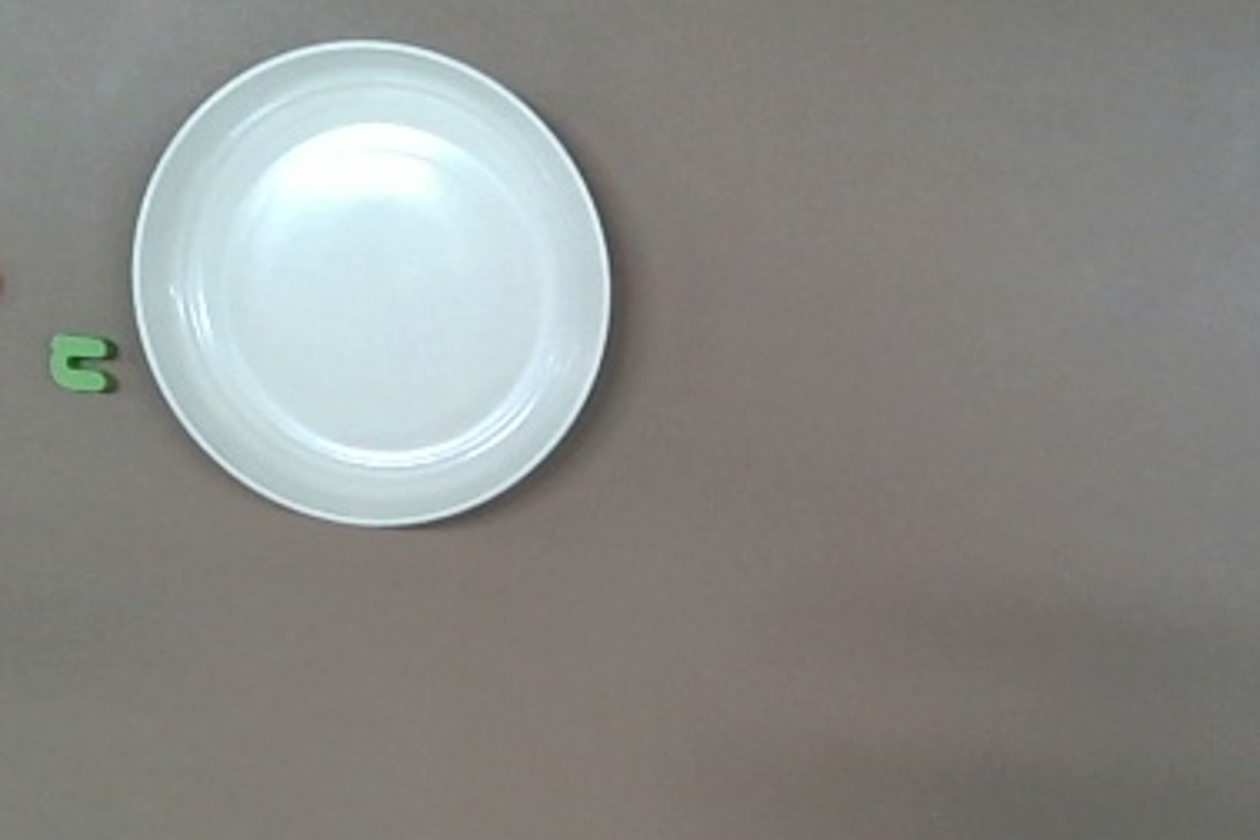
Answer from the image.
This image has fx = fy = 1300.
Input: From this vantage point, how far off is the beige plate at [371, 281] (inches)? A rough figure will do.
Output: Approximately 22 in.
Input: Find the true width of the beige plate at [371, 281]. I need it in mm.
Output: I'd say 199 mm.
